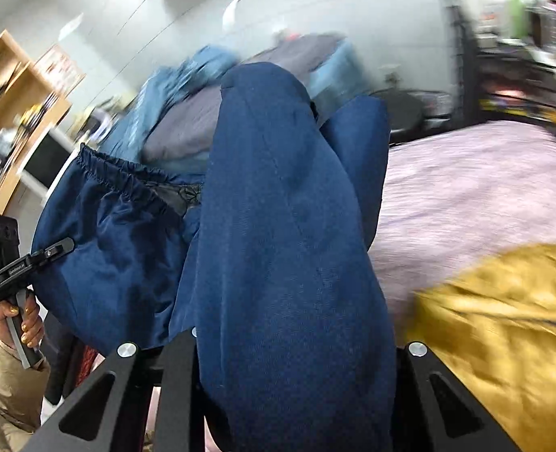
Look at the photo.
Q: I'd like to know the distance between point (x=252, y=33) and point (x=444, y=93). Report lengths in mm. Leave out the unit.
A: 1122
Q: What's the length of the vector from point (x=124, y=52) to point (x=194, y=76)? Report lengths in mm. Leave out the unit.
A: 1187
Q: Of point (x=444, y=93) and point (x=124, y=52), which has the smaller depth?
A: point (x=444, y=93)
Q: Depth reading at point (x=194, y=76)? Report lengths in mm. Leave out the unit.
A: 1288
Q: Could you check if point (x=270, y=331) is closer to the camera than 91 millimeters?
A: yep
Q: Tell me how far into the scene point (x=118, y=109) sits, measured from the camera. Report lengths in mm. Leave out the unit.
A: 2049
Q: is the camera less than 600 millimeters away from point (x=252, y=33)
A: nope
